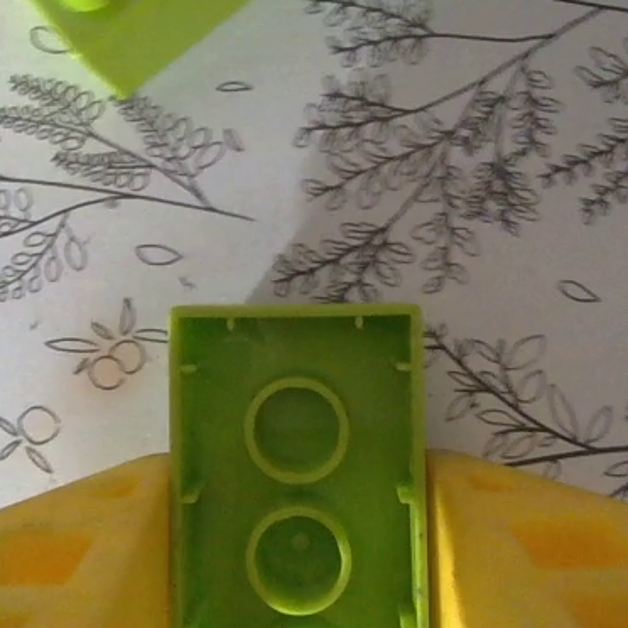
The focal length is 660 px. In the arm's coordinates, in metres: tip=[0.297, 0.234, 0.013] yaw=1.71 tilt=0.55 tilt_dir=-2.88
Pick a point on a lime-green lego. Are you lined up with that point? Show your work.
Lime-green lego: pixel (296, 407)
Going straight down, the gripper lands at: (305, 486)
Gap right in the image: about 0.000 m
Gap up in the image: about 0.012 m
Image right, in the arm's axes = (cos(yaw), sin(yaw)) = (cos(1.71), sin(1.71)) = (-0.139, 0.990)
Image up, in the arm's axes = (-sin(yaw), cos(yaw)) = (-0.990, -0.139)
Move = gap right * image right + gap up * image up = 0.000 * (-0.139, 0.990) + 0.012 * (-0.990, -0.139) = (-0.012, -0.002) m
New position = tip + move = (0.297, 0.234) + (-0.012, -0.002) = (0.285, 0.232) m
Distance to move = sqrt((-0.012)^2 + (-0.002)^2) = 0.012 m
Lined up (within 0.02 m)? 0.012 < 0.02, so yes
